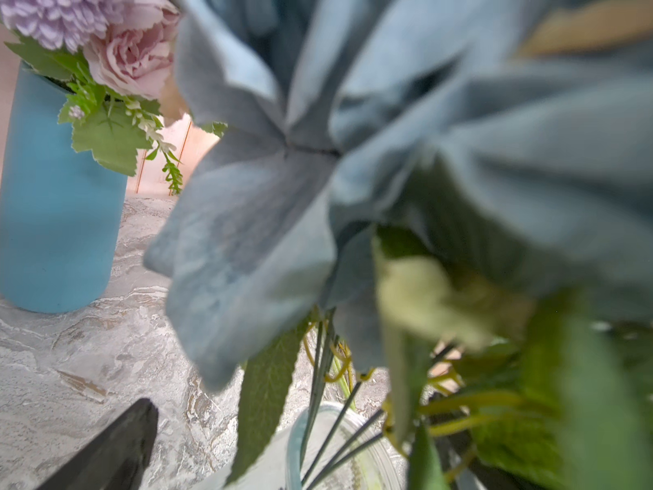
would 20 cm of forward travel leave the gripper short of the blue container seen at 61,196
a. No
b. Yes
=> a
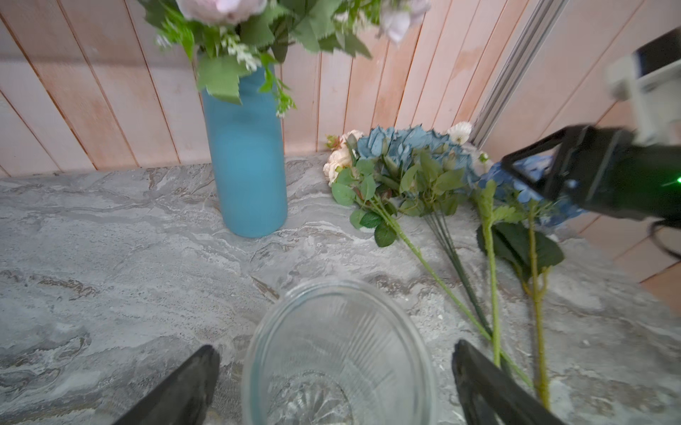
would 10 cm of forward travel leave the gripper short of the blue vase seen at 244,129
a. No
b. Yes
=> b
